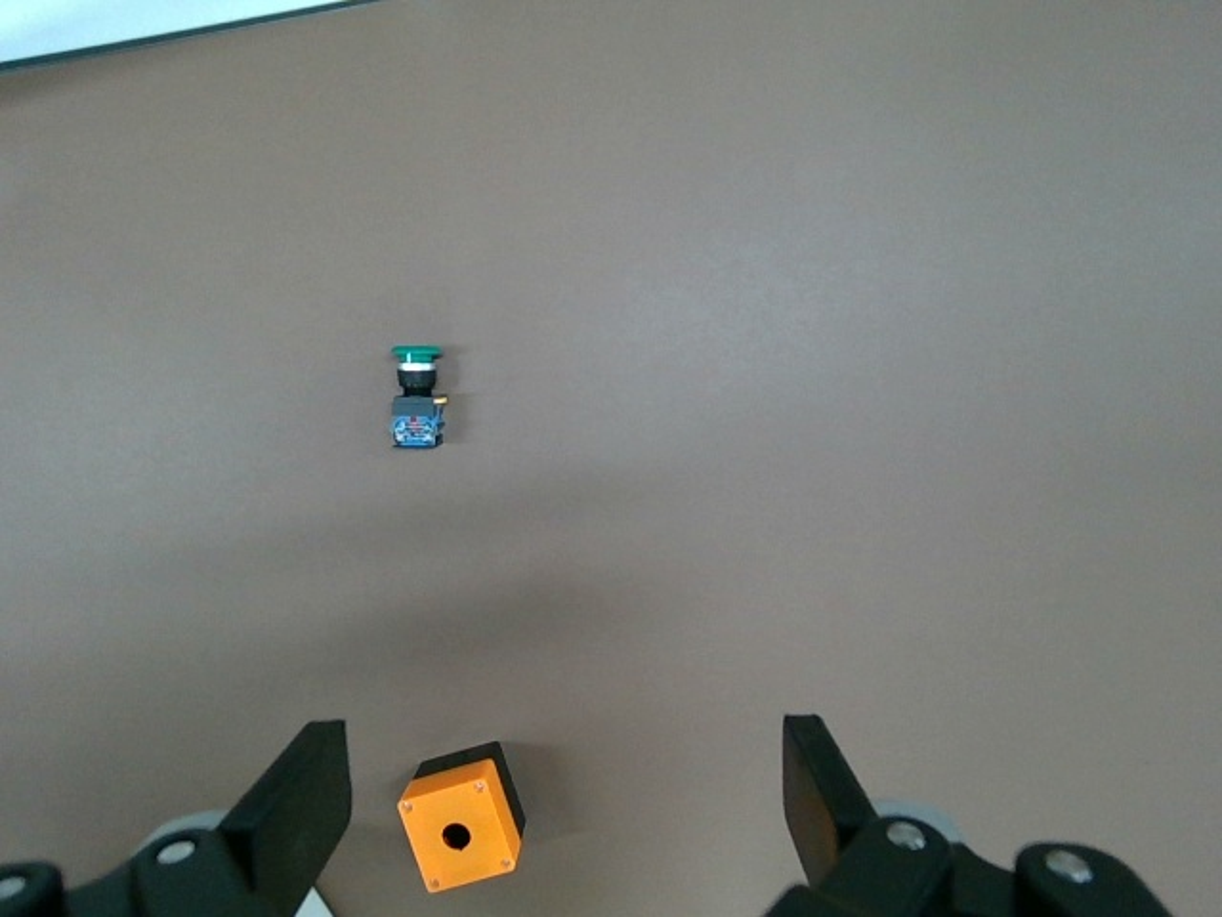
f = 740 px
Width across the orange cube, please.
8.8 cm

From the camera, how far is the orange cube?
57.0 cm

